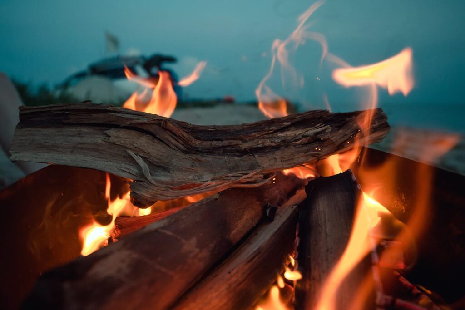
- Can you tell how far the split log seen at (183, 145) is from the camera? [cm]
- 36.7 cm
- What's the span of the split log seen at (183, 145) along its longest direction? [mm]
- 350 mm
